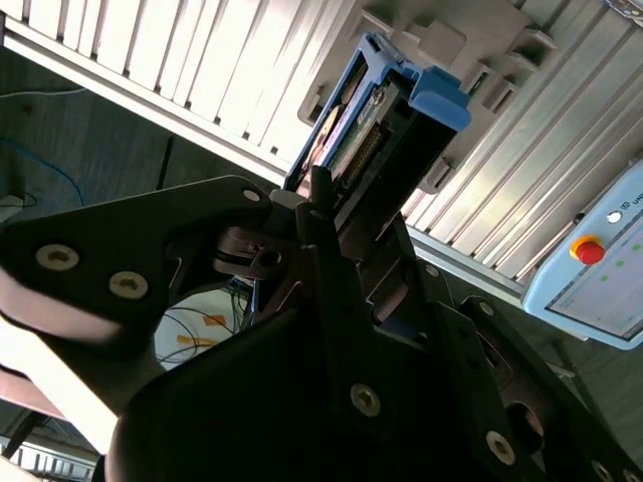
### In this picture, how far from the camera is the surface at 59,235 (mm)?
74 mm

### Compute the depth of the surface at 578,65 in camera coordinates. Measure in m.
0.436 m

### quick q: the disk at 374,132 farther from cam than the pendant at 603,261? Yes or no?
no

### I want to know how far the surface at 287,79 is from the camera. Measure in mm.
467 mm

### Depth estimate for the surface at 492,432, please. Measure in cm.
7.3 cm

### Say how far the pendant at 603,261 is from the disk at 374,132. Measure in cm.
53.0 cm

